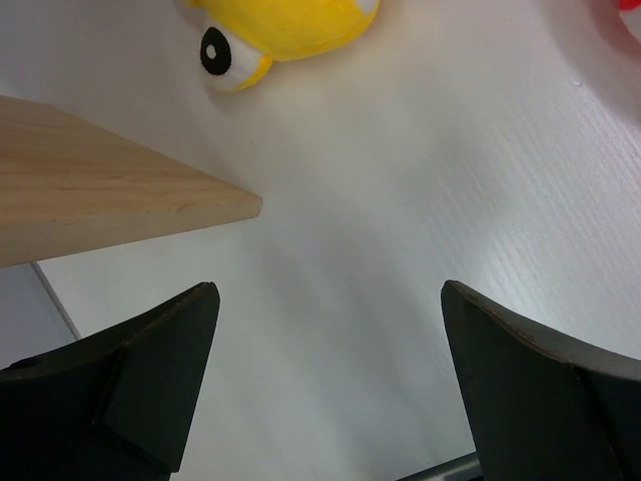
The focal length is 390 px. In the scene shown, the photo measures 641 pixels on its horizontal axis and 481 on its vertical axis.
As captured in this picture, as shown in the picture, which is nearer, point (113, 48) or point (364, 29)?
point (364, 29)

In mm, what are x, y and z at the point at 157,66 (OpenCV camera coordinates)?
(-117, -121, 270)

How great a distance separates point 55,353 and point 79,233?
0.193 ft

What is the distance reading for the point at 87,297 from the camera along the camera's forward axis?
0.320 meters

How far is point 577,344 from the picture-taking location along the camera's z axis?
0.282 ft

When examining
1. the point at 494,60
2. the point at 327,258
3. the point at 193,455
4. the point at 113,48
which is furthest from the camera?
the point at 193,455

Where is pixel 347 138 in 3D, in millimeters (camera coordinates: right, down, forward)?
(13, -63, 242)

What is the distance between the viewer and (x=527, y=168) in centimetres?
21.7

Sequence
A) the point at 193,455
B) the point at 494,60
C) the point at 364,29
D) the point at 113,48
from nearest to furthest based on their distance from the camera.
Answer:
the point at 364,29
the point at 494,60
the point at 113,48
the point at 193,455

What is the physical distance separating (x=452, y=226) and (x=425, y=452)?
15.2 centimetres

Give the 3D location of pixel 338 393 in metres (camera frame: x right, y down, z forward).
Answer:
(0.009, 0.105, 0.270)

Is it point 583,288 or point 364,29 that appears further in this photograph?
point 583,288

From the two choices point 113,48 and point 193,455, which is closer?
point 113,48

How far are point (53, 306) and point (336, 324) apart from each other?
1.030 ft

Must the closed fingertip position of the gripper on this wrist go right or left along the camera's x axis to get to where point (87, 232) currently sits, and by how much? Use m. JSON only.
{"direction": "left", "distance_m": 0.083}

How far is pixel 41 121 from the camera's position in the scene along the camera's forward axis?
0.743ft

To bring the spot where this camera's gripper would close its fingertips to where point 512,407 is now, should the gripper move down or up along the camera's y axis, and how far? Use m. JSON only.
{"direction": "down", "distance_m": 0.020}

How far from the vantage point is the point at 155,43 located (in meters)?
0.268

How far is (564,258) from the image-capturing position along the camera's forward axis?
21.8 centimetres

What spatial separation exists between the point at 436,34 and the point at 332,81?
0.065 meters

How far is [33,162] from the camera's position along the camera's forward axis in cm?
15.5

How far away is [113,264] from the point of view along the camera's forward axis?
30.7 centimetres

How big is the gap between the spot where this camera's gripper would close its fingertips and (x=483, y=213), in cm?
12.4

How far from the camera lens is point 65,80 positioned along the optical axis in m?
0.293

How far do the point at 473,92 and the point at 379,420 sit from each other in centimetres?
21.5

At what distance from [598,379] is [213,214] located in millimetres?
185

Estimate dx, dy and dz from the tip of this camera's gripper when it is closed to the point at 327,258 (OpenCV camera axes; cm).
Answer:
(0.0, -0.8, 10.8)
